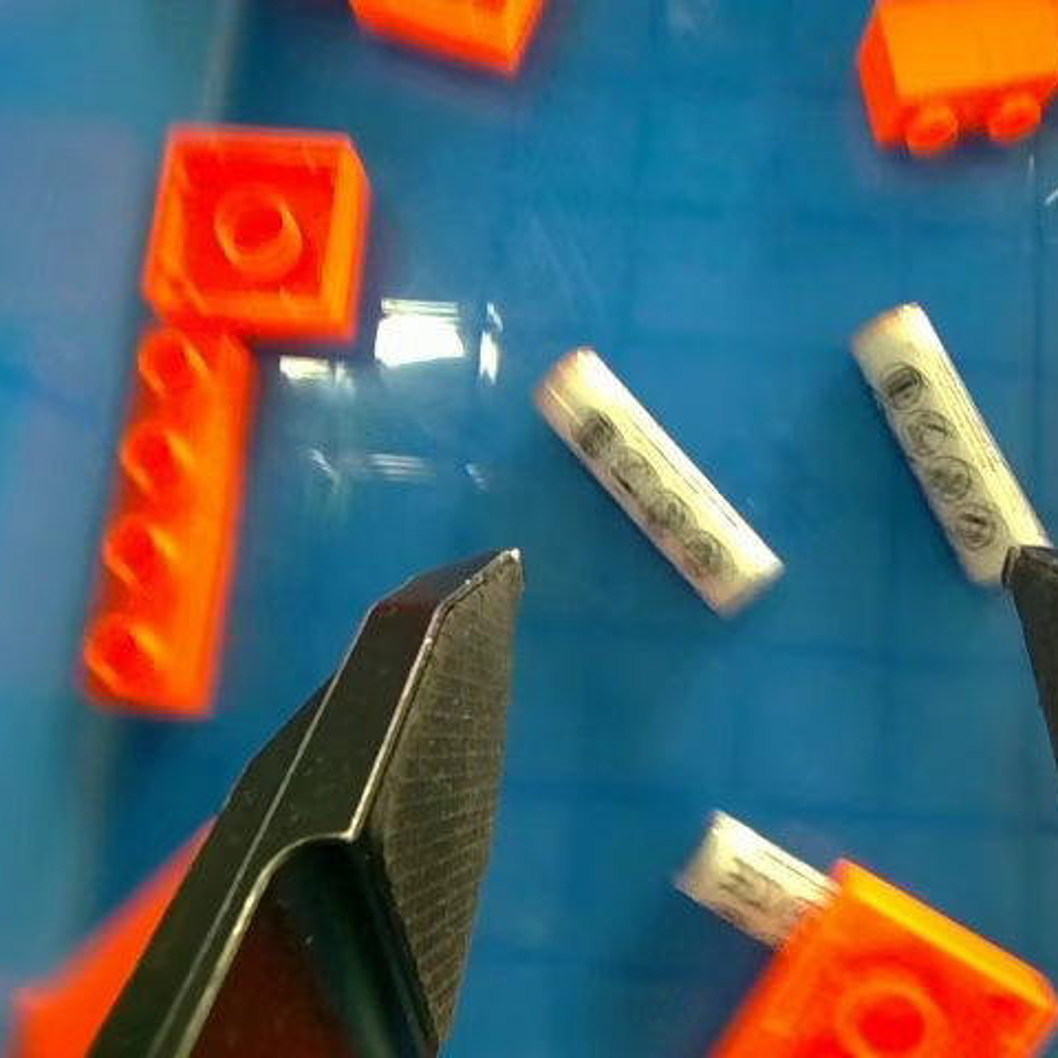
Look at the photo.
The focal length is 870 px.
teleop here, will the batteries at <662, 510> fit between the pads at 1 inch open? Yes
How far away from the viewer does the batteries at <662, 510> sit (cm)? 14.4 centimeters
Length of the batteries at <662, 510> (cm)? 5.1 centimeters
